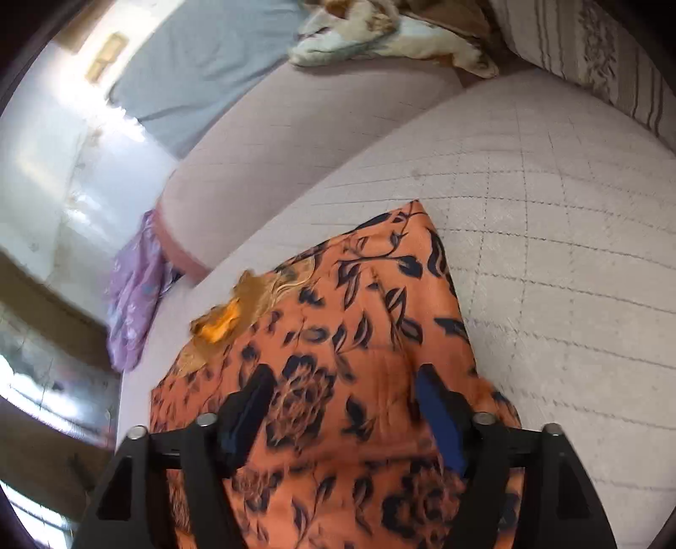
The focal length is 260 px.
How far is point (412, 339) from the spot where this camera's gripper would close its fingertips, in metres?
0.040

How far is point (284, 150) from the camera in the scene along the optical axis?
302 millimetres

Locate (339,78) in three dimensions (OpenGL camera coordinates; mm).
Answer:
(-6, 288, -251)

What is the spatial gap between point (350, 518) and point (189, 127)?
73.6 centimetres

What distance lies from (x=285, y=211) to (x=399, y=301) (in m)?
0.264

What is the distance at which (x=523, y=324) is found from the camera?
12.0 cm

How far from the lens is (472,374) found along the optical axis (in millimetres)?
111

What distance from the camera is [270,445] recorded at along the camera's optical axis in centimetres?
13.5

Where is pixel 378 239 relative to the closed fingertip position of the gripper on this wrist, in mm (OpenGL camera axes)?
(26, 80, -62)

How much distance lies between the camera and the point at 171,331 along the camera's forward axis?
1.226ft

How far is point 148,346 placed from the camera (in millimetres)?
402

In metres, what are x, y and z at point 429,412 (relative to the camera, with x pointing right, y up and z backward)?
(0.033, -0.044, -0.087)

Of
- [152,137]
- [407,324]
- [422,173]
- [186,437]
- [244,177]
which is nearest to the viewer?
[186,437]

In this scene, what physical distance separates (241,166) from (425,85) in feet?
0.922

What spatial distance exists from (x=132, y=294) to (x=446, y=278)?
0.527m

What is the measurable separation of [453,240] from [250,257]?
0.889ft

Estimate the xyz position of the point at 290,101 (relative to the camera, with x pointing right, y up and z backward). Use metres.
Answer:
(-0.072, 0.263, -0.270)

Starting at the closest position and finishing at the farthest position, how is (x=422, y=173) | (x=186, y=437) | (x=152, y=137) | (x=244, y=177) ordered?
(x=186, y=437) < (x=422, y=173) < (x=244, y=177) < (x=152, y=137)

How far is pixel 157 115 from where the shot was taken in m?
0.387

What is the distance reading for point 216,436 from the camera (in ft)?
0.216

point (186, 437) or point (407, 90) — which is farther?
point (407, 90)

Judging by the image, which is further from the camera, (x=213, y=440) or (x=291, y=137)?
(x=291, y=137)

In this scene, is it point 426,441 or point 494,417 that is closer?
point 494,417

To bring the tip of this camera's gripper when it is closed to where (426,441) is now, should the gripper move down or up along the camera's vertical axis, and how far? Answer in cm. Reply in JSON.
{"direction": "down", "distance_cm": 3.1}

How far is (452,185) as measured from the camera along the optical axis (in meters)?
0.208

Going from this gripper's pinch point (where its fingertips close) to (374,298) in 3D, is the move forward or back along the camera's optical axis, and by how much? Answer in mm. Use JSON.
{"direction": "forward", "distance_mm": 30}

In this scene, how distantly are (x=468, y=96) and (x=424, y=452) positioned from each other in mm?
424
